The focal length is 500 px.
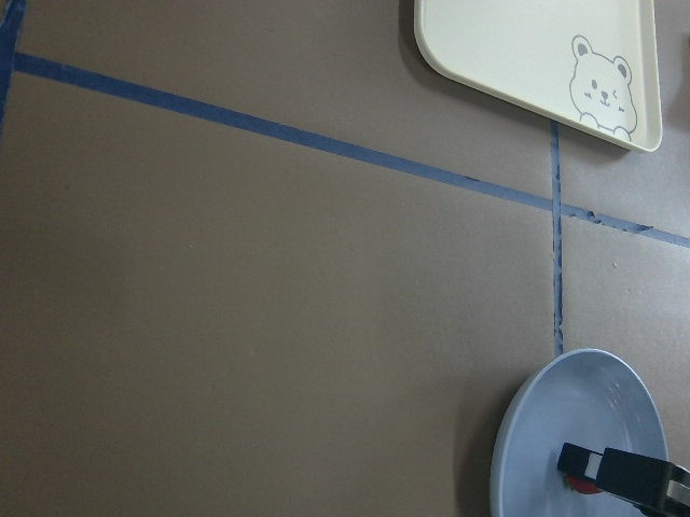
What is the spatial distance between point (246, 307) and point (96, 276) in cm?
7.9

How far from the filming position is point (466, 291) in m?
0.37

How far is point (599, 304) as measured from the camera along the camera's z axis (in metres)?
0.44

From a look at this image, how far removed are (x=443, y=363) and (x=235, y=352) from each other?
0.15 meters

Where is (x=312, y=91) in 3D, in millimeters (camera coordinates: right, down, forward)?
(-22, -111, 326)

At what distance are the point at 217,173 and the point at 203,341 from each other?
9.5 centimetres

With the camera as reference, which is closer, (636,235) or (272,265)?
(272,265)

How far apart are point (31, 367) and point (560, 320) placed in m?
0.37

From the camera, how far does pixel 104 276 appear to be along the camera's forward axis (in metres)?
0.25

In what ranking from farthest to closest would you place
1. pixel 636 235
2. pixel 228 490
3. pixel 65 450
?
pixel 636 235 → pixel 228 490 → pixel 65 450

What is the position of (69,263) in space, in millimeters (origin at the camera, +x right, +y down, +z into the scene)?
(-135, 1, 246)

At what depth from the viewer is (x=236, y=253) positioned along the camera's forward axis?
0.945 feet

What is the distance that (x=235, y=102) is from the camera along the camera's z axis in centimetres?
29.9

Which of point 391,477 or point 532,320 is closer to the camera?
point 391,477

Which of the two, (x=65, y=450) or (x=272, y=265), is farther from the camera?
(x=272, y=265)

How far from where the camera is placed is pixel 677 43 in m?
0.57

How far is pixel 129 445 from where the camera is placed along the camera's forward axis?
0.25 metres

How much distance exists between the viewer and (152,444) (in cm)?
25.4

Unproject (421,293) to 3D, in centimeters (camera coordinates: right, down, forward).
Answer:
(5.3, 2.2, 34.9)

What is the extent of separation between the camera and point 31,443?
0.23 metres

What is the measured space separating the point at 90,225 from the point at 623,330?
0.44 metres

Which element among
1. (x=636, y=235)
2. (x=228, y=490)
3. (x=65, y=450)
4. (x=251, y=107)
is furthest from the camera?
(x=636, y=235)

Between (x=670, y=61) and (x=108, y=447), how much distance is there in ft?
2.15
